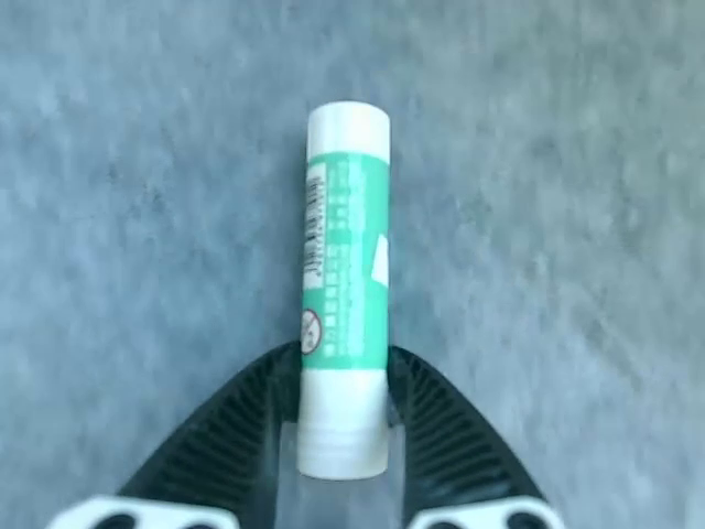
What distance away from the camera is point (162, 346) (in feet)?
0.40

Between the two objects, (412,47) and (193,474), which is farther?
(412,47)

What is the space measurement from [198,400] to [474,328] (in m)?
0.07

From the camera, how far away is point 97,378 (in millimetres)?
122

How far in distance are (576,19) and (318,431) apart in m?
0.12

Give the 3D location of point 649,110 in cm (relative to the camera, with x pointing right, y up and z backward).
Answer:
(7.4, 4.0, -13.0)

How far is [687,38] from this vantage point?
0.13 meters

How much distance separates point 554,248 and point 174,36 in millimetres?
111

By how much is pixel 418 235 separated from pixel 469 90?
0.04 m

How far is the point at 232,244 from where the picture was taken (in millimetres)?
124

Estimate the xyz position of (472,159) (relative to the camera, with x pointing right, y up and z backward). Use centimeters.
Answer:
(2.7, 2.7, -12.8)

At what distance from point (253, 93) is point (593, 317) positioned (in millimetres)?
103

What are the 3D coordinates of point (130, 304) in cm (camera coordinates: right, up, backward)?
(-5.8, -1.0, -12.3)

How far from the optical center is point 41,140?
125 mm

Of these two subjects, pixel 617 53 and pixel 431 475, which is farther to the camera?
pixel 617 53

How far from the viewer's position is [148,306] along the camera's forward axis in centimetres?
12.3

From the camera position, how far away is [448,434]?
9.3cm

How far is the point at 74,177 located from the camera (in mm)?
124

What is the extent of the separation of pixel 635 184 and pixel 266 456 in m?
0.11

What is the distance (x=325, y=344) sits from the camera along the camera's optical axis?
4.21 inches

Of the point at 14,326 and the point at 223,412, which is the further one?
the point at 14,326
